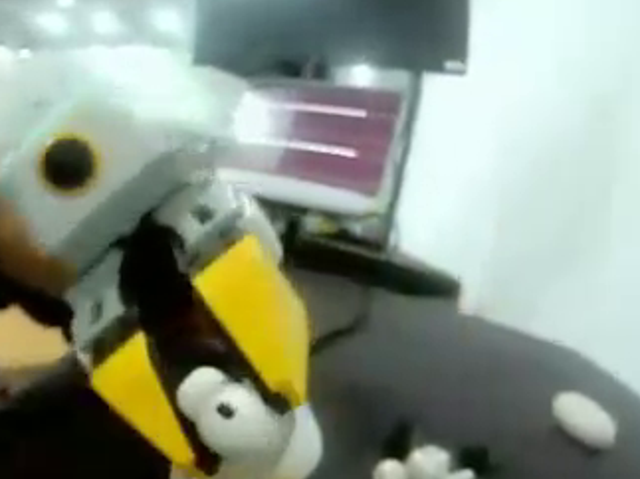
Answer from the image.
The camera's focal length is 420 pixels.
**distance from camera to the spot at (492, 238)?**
~122.0 centimetres

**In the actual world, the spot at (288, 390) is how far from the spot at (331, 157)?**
~72.5 centimetres

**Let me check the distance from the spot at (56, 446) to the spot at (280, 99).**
~83.5 centimetres

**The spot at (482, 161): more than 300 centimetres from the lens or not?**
no

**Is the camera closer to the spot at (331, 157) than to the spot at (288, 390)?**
no

